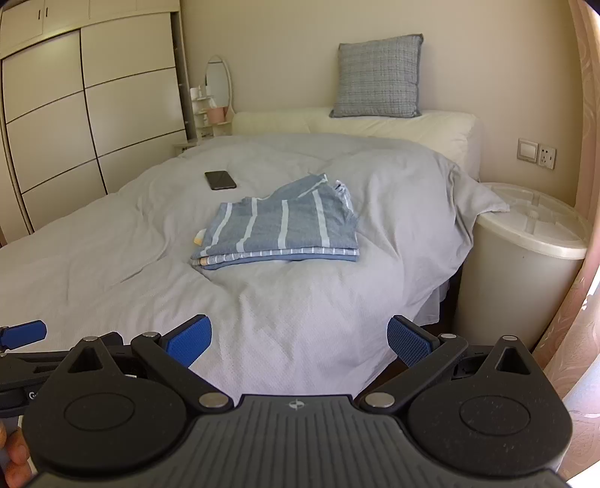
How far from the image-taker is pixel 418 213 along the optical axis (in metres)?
0.618

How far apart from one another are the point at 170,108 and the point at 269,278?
2.292 metres

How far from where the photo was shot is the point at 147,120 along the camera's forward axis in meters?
1.895

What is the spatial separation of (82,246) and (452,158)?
131.4cm

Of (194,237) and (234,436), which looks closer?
(234,436)

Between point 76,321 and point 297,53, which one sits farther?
point 297,53

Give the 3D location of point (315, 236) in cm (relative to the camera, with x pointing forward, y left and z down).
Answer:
(51.1, -2.9, -3.8)

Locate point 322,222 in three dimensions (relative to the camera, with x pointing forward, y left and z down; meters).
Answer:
(0.554, -0.044, -0.068)

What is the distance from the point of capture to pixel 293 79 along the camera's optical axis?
133.8cm

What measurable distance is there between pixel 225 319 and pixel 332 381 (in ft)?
0.661

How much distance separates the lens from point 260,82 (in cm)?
151.1

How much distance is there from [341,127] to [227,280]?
3.024 ft

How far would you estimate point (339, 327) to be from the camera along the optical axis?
429 mm

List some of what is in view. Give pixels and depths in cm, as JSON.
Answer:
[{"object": "black phone", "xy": [220, 180], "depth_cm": 82.4}, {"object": "grey duvet", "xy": [113, 244], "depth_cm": 70.3}, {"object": "round white bin", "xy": [525, 255], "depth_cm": 51.8}]

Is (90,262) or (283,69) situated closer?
(90,262)

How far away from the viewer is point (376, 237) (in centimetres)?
56.6

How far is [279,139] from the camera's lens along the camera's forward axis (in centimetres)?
114.3

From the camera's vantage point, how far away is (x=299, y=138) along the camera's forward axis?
1.102m
